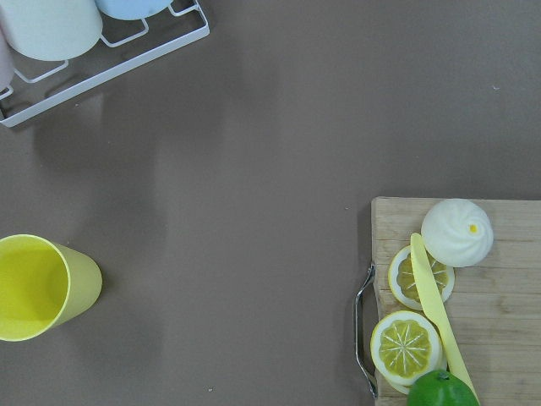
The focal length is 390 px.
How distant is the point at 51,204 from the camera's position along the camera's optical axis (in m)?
0.378

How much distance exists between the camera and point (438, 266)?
1.142 feet

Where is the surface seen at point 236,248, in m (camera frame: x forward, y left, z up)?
(0.372, 0.033, -0.041)

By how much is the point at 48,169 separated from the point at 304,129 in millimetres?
254

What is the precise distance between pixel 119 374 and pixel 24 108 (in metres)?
0.276

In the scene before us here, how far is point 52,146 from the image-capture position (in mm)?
387

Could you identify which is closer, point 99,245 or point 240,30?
point 99,245

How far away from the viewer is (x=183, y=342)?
0.357 m

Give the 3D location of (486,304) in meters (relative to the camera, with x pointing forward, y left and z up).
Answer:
(0.348, -0.191, -0.088)

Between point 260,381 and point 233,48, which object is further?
point 233,48

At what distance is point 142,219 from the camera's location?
0.376 meters

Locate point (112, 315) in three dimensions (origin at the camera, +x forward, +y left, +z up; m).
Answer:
(0.360, 0.145, -0.101)

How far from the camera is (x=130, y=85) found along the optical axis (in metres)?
0.399

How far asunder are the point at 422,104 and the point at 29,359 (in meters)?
0.445

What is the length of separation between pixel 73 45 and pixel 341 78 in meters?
0.246

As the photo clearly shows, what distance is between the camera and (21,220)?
375mm

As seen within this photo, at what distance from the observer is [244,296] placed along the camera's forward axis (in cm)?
36.5

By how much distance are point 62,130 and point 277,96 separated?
0.217m

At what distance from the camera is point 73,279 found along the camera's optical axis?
0.295m

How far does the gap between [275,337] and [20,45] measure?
0.318 m

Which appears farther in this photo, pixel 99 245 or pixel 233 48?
pixel 233 48
